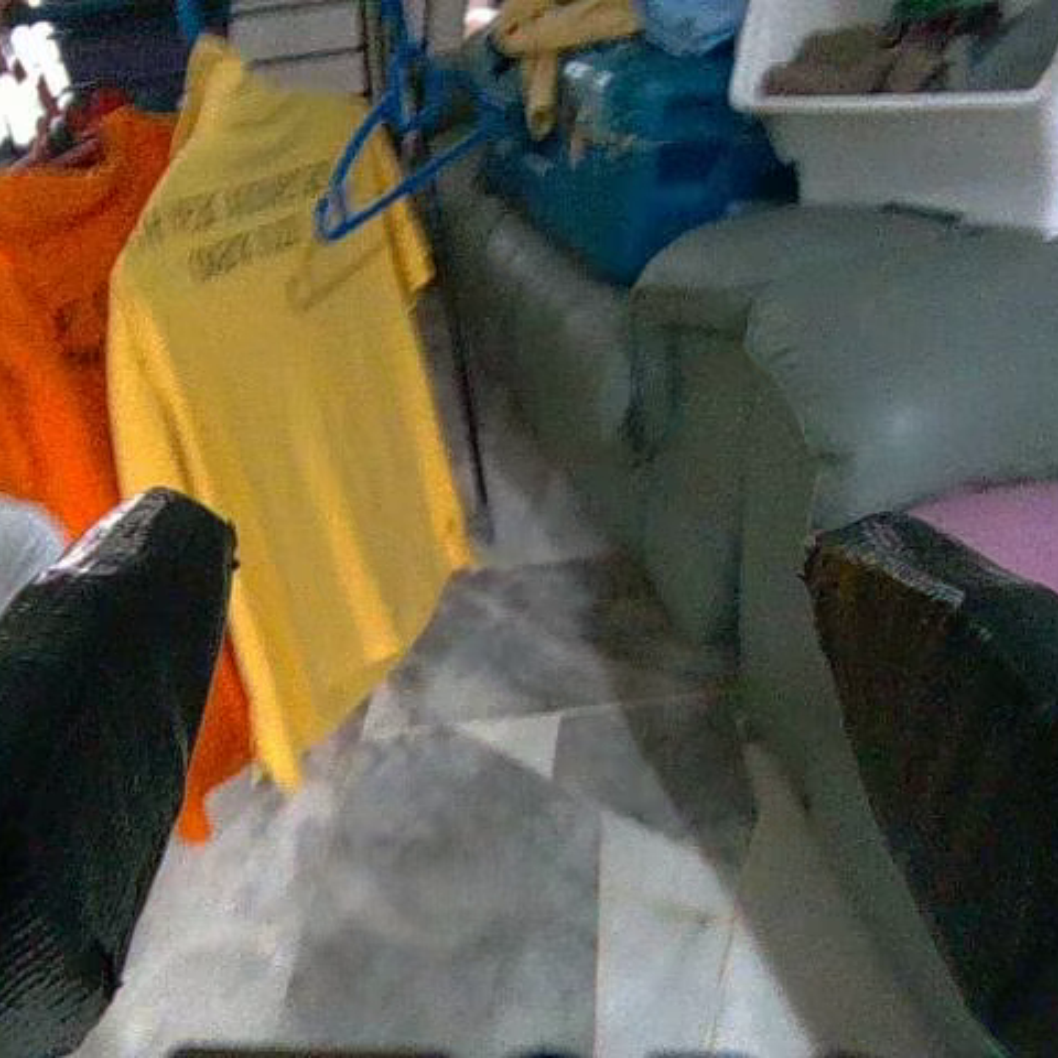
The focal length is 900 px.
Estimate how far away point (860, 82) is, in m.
0.861
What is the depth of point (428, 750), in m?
1.056
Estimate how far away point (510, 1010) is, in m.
0.823
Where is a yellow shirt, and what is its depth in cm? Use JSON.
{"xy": [263, 419], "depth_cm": 74.8}
